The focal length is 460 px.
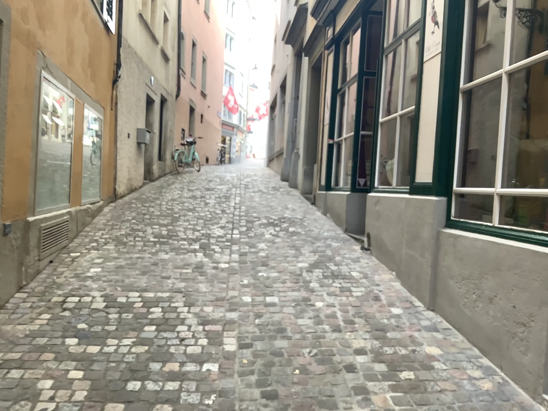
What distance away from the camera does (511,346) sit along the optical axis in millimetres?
2500

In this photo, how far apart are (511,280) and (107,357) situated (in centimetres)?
230

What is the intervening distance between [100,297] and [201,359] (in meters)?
1.29

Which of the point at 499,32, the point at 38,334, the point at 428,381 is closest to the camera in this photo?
the point at 428,381

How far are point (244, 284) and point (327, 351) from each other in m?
1.29

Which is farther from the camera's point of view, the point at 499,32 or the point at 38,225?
the point at 38,225

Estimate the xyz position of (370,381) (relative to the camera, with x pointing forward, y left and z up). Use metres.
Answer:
(2.45, -0.54, -0.93)

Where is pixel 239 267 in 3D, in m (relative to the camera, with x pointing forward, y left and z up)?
(4.41, 0.29, -0.59)

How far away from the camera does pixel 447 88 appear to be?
341 centimetres

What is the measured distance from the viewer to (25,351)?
266cm

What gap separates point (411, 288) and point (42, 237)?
326 cm

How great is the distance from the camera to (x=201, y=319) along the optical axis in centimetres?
320

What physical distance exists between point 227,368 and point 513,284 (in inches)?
64.4

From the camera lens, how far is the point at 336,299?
3.63 m

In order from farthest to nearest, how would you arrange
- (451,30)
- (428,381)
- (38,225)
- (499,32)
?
1. (38,225)
2. (451,30)
3. (499,32)
4. (428,381)

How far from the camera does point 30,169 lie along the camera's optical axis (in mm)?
3697

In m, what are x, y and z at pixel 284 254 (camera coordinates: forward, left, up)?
(4.91, -0.16, -0.52)

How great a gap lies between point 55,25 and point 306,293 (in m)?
3.30

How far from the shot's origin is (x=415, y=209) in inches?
149

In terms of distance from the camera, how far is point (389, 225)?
14.7 feet

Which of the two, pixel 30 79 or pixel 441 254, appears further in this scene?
pixel 30 79

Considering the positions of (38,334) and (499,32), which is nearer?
(38,334)

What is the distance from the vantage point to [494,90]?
10.5 ft
